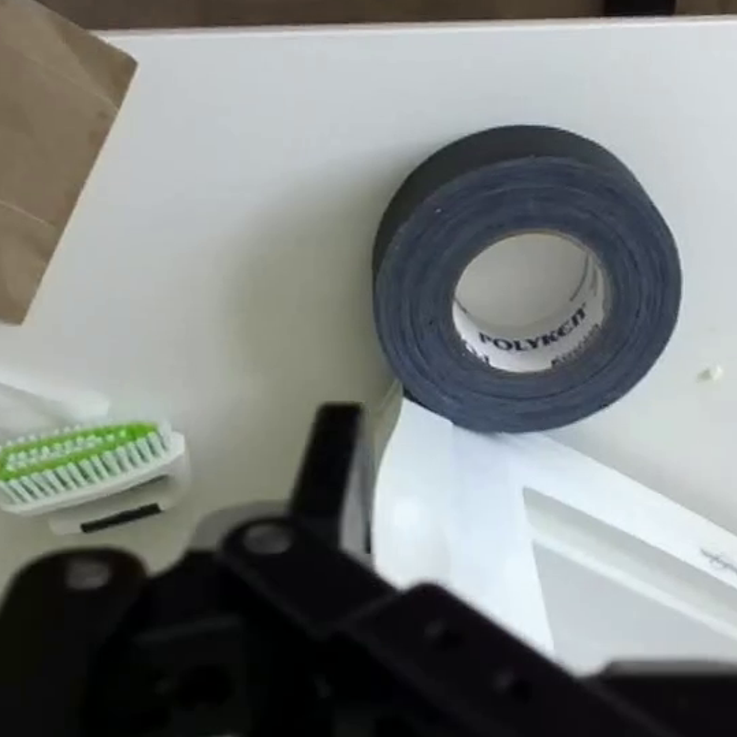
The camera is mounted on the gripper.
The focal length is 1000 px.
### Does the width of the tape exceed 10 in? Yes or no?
No.

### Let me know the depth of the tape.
About 18.3 in.

